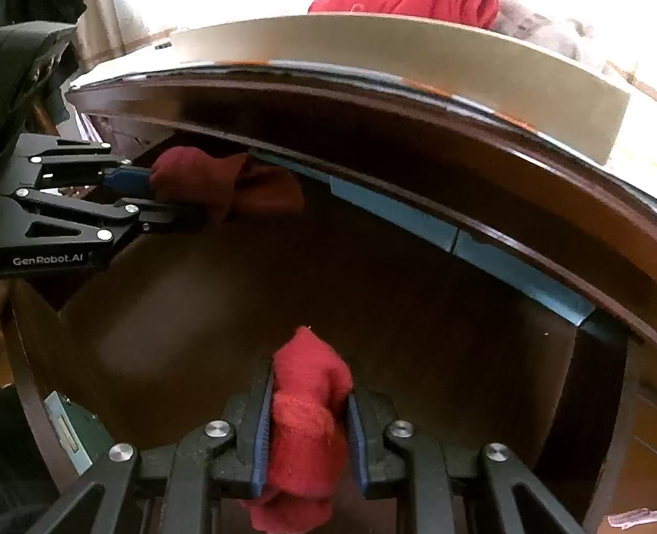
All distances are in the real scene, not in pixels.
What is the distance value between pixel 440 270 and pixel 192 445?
0.814 feet

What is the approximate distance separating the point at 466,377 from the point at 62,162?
0.327 metres

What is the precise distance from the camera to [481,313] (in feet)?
0.790

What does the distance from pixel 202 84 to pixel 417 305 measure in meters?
0.223

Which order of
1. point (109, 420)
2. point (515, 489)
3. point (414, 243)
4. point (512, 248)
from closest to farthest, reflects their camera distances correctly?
point (515, 489), point (512, 248), point (109, 420), point (414, 243)

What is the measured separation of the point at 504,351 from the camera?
0.716ft

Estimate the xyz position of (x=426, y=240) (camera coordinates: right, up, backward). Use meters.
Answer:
(0.091, 0.025, -0.290)

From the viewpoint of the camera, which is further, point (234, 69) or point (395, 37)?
point (234, 69)

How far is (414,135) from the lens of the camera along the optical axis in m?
0.117

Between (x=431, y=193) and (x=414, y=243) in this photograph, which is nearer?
(x=431, y=193)

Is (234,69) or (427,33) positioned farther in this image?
(234,69)

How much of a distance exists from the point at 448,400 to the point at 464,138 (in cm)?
17.0

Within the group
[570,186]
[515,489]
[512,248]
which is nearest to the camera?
[515,489]

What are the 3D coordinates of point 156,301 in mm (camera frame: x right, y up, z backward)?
(-147, -29, -246)

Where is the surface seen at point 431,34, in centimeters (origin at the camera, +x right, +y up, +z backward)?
(3.9, 8.4, -9.0)

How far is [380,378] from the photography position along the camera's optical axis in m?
0.209

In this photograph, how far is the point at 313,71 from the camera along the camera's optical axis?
13.4cm

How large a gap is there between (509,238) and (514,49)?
77mm

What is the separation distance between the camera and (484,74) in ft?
0.289

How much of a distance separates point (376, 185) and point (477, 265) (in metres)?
0.166

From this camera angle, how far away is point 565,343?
0.714ft

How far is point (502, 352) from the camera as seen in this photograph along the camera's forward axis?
0.218 meters

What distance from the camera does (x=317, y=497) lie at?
0.250 feet
